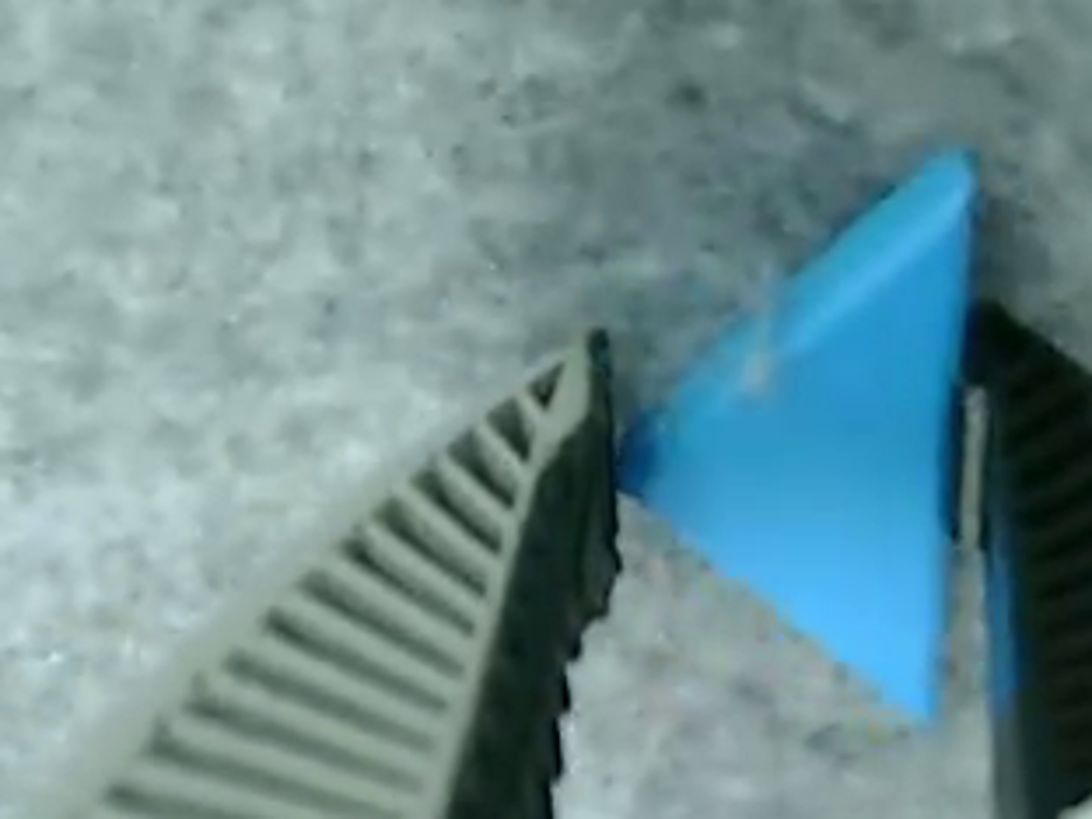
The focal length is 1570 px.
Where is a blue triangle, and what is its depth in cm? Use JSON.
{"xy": [796, 456], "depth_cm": 11.7}
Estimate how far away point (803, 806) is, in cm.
14.0
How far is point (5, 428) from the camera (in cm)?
12.1
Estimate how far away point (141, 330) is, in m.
0.118
